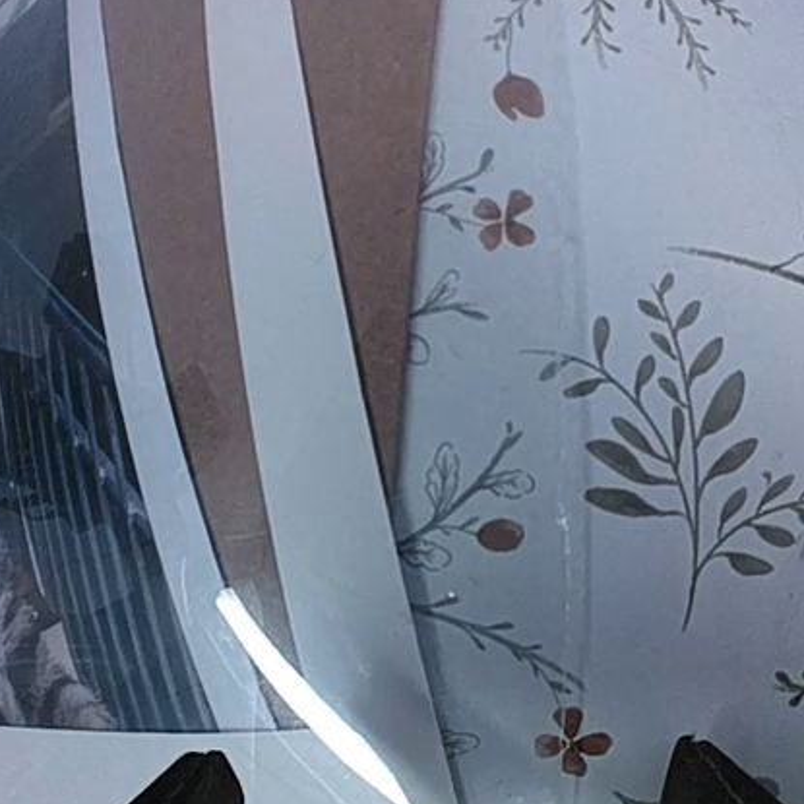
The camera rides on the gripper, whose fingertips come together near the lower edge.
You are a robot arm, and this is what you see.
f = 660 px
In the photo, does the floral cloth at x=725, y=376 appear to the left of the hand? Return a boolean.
false
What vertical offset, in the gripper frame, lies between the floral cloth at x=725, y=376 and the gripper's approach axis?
up: 5.6 cm
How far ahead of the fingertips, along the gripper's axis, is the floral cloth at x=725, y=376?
3.2 cm
